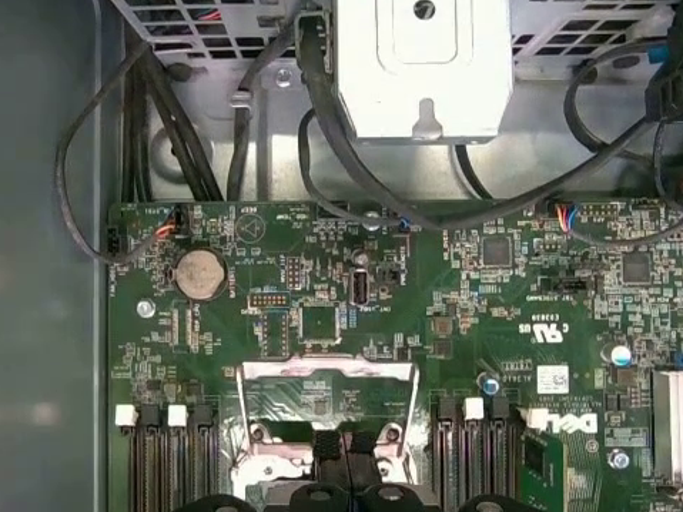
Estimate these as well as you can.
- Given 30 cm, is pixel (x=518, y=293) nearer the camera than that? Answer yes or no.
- yes
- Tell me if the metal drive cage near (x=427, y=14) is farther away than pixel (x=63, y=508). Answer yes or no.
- no
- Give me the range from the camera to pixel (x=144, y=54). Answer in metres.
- Estimated at 0.229 m.
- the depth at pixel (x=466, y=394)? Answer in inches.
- Close to 9.3 in.
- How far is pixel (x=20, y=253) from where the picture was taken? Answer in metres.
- Looks like 0.168 m.
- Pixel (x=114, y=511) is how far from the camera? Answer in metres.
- I'd estimate 0.230 m.
